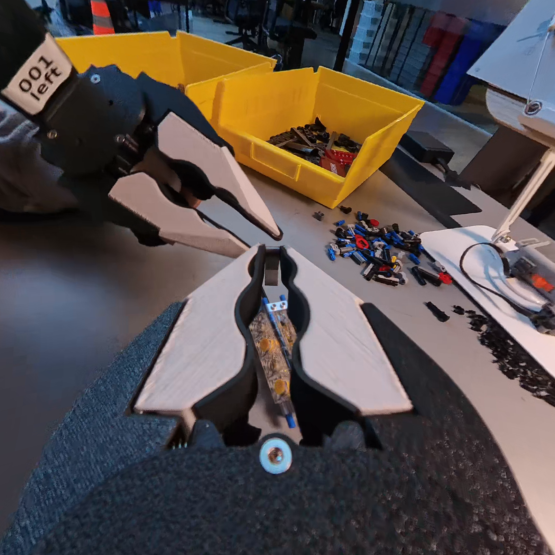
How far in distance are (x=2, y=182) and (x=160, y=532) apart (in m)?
0.317

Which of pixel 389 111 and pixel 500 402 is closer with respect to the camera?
pixel 500 402

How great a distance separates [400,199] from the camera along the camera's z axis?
445mm

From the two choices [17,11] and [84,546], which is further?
[17,11]

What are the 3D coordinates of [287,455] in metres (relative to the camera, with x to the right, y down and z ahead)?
(0.002, 0.033, 0.052)

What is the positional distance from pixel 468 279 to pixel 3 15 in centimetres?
41.5

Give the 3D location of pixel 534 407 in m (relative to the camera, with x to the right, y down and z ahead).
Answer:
(0.213, 0.108, 0.233)

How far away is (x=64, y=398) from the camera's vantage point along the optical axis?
178 mm

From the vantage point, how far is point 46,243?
0.260m

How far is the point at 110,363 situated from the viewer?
0.647ft

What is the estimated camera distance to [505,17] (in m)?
3.212

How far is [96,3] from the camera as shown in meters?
1.884

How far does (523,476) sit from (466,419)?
213 millimetres

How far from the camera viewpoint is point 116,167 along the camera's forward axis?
173 mm

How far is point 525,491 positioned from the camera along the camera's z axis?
0.188 meters

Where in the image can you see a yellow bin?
[382,157]

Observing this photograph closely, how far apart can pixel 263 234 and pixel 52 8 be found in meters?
4.302
